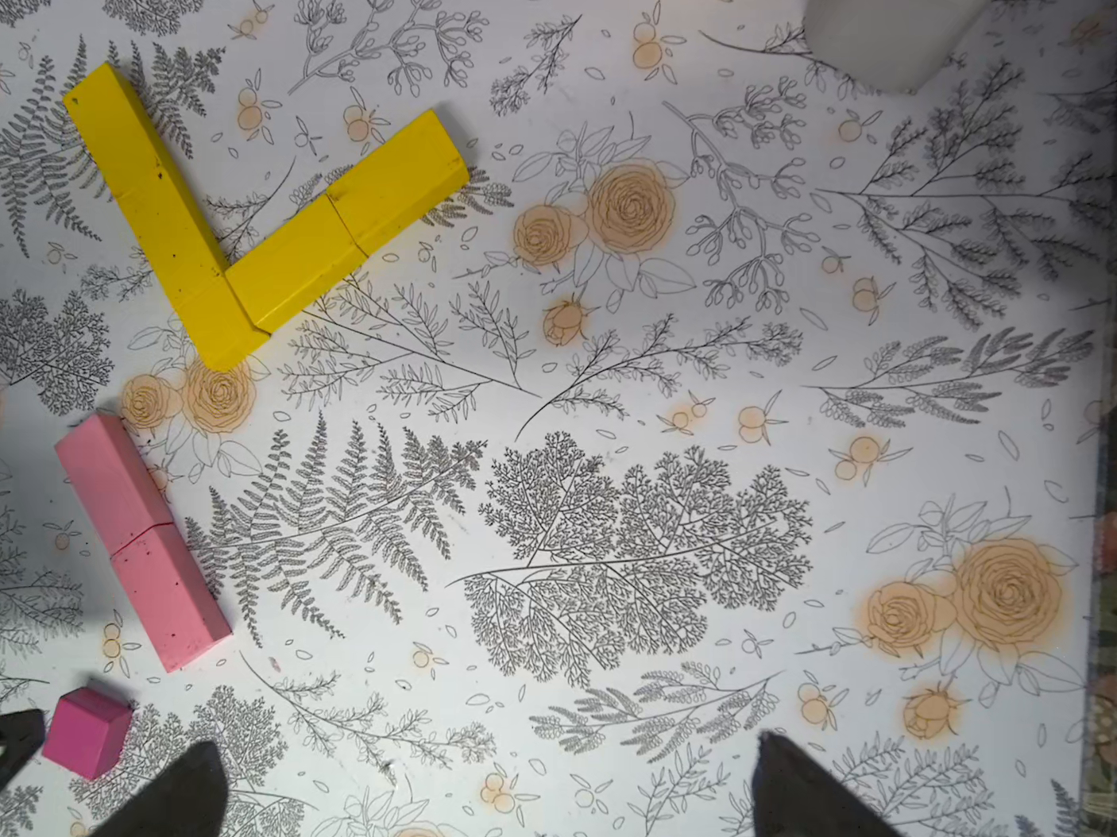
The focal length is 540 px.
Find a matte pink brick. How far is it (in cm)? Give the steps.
Location: (124, 505)
Endpoints: (80, 425), (140, 535)
Span in pixels = sqrt((140 - 80)^2 + (535 - 425)^2) = 125 px
Physical span: about 6.1 cm
Distance = focal length * physical span / span in pixels = 540 * 6.1 / 125 = 26.4 cm
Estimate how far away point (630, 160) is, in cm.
24.8
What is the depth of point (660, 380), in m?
0.244
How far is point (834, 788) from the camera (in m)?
0.078
